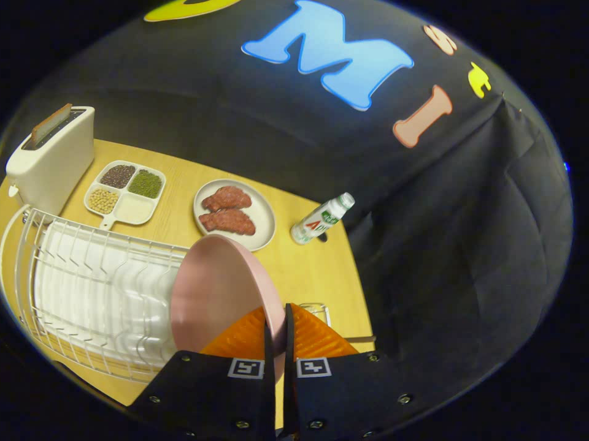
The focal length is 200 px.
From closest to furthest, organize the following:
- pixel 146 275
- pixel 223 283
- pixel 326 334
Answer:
1. pixel 326 334
2. pixel 223 283
3. pixel 146 275

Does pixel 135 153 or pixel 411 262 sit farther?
pixel 411 262

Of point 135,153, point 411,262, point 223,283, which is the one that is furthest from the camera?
point 411,262

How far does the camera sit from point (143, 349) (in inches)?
6.73

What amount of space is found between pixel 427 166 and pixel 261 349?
0.934 meters

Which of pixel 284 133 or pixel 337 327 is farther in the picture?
pixel 284 133

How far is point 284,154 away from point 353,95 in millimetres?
285

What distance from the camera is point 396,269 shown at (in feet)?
2.572

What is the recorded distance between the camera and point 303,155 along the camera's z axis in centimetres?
56.8

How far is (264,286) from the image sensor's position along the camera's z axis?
11.9cm

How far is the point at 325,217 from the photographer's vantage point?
0.461 metres

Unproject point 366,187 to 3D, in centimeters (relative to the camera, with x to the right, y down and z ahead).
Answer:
(28.9, -15.4, 75.9)

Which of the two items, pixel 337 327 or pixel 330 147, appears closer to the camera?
pixel 337 327

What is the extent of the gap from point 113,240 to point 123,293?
0.356 ft

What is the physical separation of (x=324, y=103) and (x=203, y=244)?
1.555ft

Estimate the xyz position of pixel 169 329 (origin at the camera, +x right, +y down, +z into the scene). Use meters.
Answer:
(-0.193, 0.194, 0.223)

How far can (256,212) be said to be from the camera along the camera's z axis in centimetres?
50.5

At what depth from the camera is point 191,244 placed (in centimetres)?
35.3

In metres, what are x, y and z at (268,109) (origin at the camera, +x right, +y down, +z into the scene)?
(-0.059, -0.318, 0.427)

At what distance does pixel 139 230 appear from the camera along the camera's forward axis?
296 mm

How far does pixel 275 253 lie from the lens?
47.3 cm

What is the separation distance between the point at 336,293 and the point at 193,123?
63.9 cm

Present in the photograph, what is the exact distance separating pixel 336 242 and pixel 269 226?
0.269 metres
